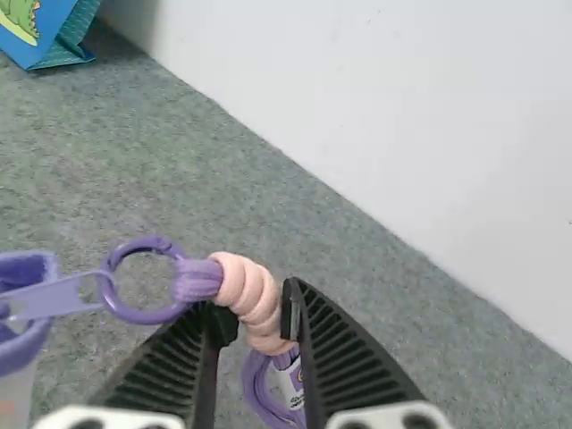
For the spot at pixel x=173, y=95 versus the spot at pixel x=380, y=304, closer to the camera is the spot at pixel x=380, y=304.
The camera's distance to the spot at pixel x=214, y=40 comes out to 44.4cm.
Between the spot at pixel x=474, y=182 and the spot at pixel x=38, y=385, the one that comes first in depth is the spot at pixel x=38, y=385.
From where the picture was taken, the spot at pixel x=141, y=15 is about 46.8cm away.
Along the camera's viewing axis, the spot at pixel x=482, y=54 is 33.3cm out.
